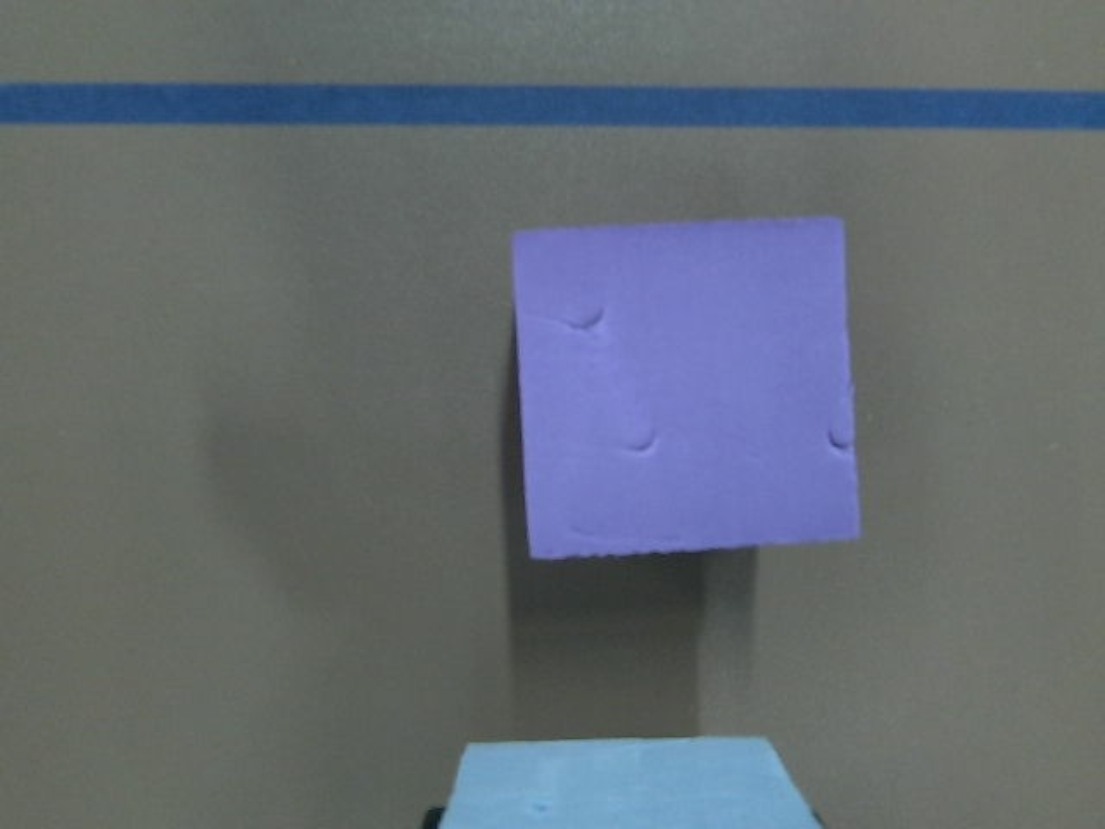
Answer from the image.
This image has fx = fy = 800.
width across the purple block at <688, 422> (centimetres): 5.8
